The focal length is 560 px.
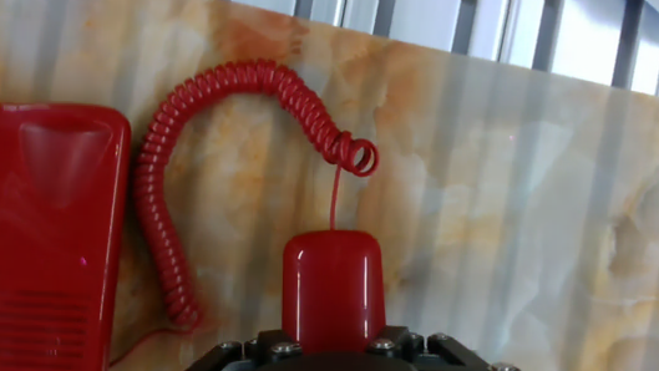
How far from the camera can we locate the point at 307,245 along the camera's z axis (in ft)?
0.707

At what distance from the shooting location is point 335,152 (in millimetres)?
263

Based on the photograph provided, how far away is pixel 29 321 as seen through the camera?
24.0cm

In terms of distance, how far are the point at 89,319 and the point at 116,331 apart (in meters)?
0.038

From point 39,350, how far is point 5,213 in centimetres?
6.1

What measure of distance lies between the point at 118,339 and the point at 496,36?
0.238 m

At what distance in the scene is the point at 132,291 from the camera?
0.911 feet

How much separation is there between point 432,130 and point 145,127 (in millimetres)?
142

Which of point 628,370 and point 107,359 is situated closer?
point 107,359

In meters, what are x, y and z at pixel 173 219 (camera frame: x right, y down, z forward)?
(-0.077, 0.017, 0.280)

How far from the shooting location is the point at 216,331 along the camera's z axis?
0.280 meters

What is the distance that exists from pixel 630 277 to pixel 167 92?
0.807 ft

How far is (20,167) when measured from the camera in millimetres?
252

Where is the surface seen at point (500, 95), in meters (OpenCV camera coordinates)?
(0.084, -0.044, 0.277)

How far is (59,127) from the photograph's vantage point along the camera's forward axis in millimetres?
257

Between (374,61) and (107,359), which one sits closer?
(107,359)

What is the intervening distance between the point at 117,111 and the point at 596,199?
23.3 cm

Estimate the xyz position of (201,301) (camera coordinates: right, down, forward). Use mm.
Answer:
(-64, 58, 280)

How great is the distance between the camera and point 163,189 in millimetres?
280

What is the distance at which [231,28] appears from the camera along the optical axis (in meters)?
0.281
